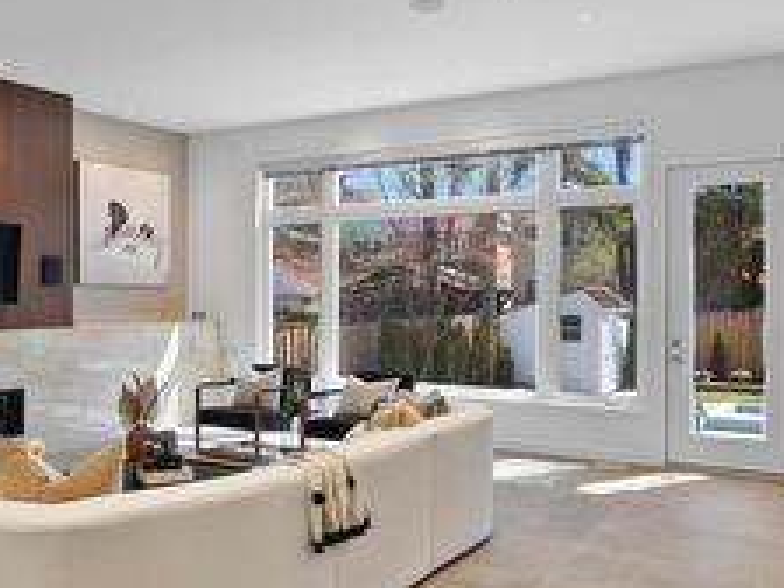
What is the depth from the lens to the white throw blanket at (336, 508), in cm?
316.8
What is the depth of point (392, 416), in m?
4.14
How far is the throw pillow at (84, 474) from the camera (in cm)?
277.9
